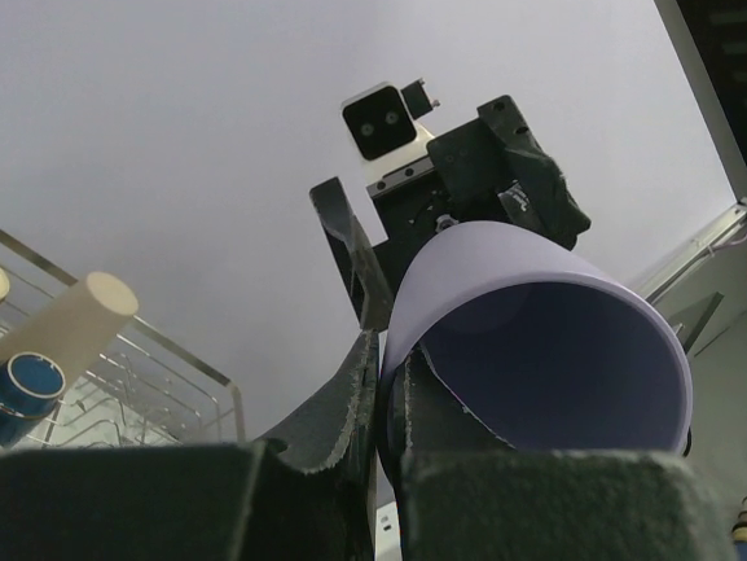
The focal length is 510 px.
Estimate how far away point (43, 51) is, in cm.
57.0
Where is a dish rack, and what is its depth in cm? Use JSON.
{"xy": [148, 393], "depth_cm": 70.2}
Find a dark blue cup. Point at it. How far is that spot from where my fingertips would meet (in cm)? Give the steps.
Where the fingertips would meet: pixel (394, 337), depth ≈ 14.8 cm
Dark blue cup: pixel (33, 382), depth ≈ 43.1 cm
Forward = object depth - fingertip depth = 43.1 - 14.8 = 28.3 cm
Right of the fingertips ≈ -32.8 cm
Down from the fingertips ≈ 8.7 cm
Total distance = sqrt(forward^2 + right^2 + down^2) = sqrt(28.3^2 + (-32.8)^2 + 8.7^2) = 44.2 cm
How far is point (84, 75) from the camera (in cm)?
58.8
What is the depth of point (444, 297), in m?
0.119
